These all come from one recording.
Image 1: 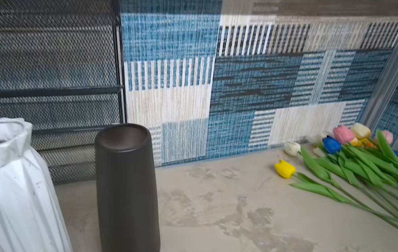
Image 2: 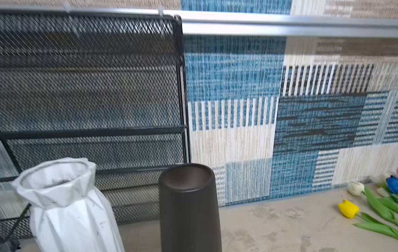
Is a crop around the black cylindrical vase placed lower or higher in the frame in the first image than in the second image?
Higher
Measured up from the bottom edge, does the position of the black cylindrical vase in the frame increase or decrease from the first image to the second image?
Decrease
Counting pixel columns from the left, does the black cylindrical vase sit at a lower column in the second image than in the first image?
No
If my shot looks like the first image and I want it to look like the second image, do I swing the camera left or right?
Left
